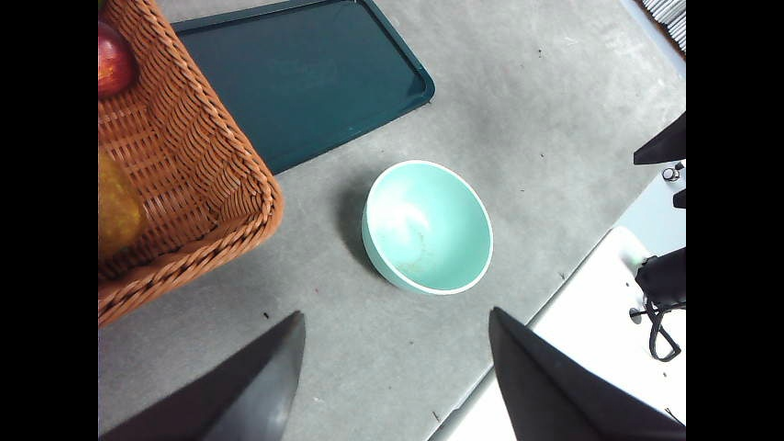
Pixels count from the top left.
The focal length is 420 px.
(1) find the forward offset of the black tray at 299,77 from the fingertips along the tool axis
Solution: 329 mm
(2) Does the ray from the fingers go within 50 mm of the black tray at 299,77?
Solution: No
